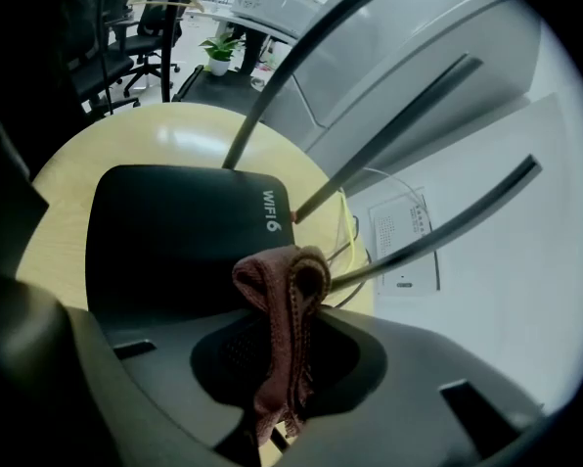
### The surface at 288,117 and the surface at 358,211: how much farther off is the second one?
About 13.9 centimeters

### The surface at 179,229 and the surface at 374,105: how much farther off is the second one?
About 19.3 centimeters

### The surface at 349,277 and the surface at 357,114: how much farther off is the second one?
About 20.5 centimeters

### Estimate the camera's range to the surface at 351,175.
About 10.2 centimeters

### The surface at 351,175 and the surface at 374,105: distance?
About 39.5 centimeters

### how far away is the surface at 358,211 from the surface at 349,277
About 54.1 centimeters

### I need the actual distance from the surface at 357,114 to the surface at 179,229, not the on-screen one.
About 48.1 centimeters

